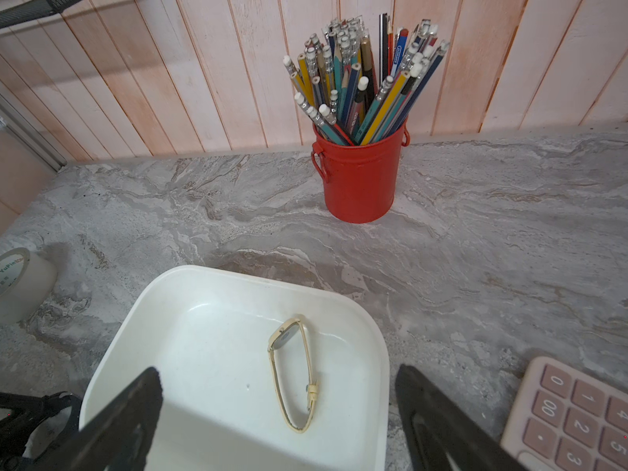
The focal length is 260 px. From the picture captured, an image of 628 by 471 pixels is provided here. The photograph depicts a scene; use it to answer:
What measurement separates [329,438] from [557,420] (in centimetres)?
16.7

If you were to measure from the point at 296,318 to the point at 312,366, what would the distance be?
0.149ft

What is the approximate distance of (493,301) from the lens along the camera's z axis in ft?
0.926

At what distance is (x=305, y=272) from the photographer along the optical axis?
12.85 inches

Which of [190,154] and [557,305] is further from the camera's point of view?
[190,154]

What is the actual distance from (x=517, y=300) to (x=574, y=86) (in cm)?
28.7

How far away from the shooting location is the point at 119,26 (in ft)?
1.213

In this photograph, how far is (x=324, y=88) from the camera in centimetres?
24.0

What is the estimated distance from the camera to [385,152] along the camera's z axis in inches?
10.82

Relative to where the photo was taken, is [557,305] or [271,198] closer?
[557,305]

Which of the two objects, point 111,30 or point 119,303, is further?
point 111,30

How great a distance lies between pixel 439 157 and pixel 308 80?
0.246 meters

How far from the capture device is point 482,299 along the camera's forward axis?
28.5 centimetres

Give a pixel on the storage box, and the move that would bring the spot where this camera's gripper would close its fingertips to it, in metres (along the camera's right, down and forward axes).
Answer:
(206, 281), offset (-0.110, -0.002, 0.188)

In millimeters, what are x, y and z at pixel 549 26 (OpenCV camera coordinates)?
(268, -225, 338)

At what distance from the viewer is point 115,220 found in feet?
1.441

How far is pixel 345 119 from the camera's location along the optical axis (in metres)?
0.246

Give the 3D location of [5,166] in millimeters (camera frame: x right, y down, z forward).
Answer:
(-659, -138, 482)
